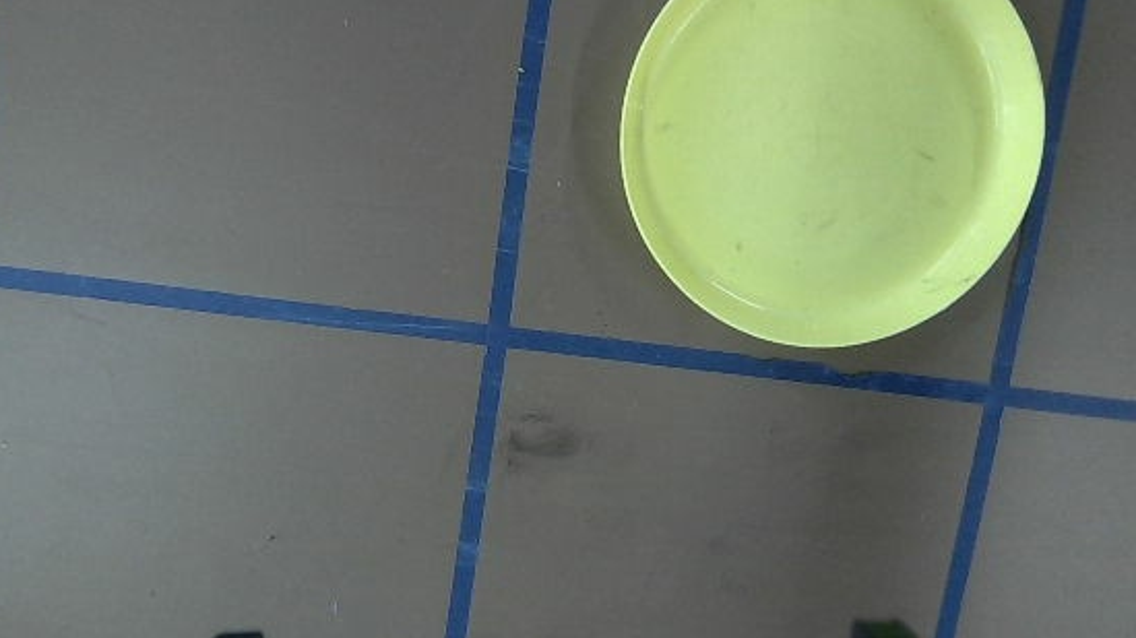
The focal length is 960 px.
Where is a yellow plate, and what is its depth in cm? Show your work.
Position in the image: (829, 129)
Edge pixels: (620, 131), (1044, 131)
Size in the image = 1044 - 620 = 424 px
Physical size: about 18.9 cm
Distance from the camera = focal length * physical size / size in the image = 960 * 18.9 / 424 = 42.8 cm
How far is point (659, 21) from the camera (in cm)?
41.4
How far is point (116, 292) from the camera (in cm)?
43.8
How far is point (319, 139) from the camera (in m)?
0.43
